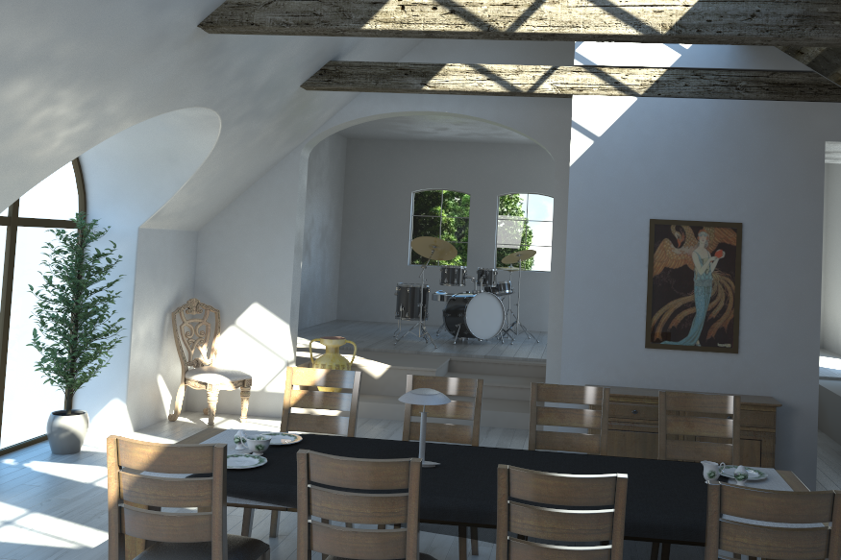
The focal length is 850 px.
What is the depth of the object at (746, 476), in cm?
413.6
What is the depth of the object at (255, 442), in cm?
410.1
